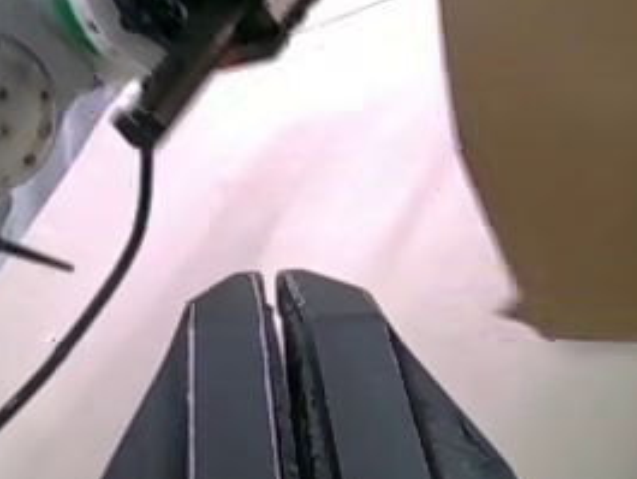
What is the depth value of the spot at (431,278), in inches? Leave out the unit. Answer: 12.7
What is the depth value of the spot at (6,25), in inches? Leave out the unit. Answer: 11.3
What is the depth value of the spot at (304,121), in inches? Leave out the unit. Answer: 19.3
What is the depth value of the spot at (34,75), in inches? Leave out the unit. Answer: 11.6
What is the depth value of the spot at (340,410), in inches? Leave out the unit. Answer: 2.9
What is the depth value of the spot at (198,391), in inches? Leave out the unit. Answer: 3.0
